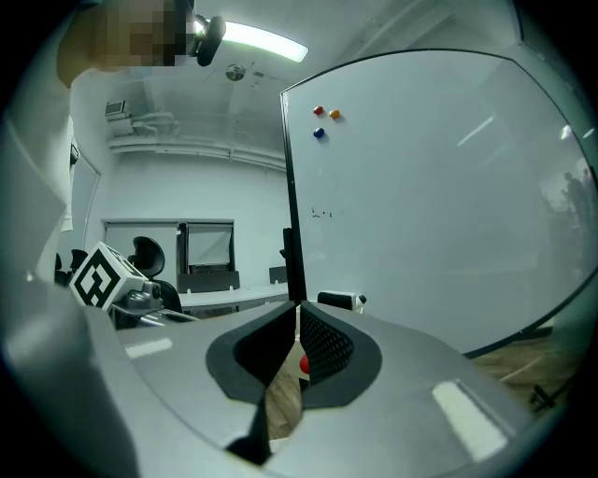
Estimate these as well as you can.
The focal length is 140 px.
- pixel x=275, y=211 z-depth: 238.6 cm
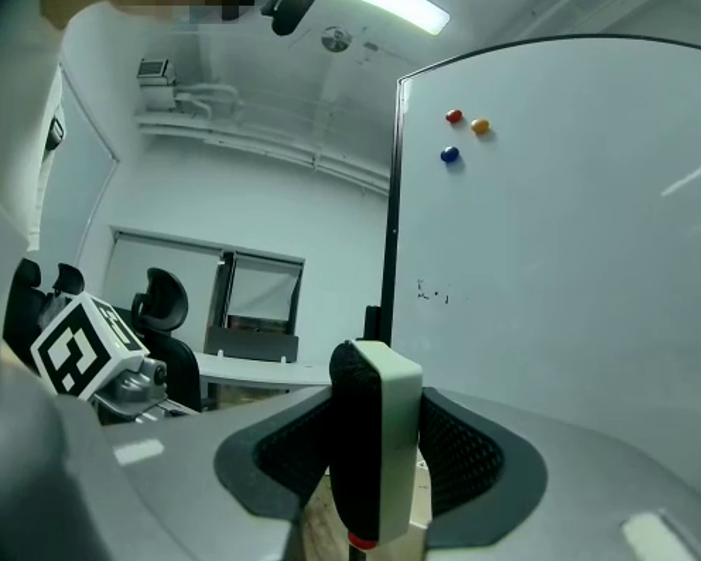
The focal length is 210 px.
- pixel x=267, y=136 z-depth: 191.4 cm
